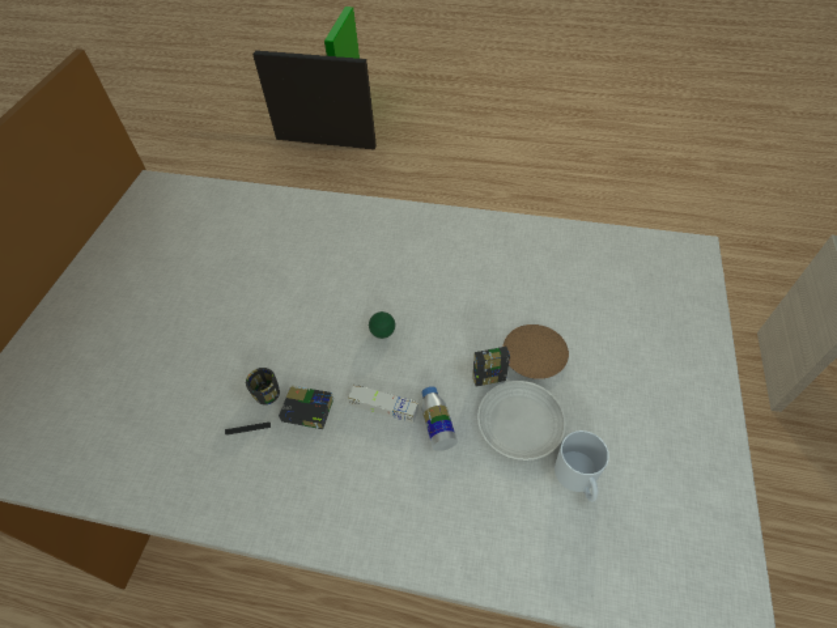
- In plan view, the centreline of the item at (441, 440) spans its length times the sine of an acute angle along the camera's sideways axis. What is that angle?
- 11 degrees
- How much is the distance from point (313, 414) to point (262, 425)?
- 0.102 meters
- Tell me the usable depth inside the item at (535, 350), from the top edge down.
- 0.009 meters
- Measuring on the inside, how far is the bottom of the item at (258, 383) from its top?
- 0.050 meters
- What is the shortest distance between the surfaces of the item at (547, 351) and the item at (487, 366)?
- 0.014 meters
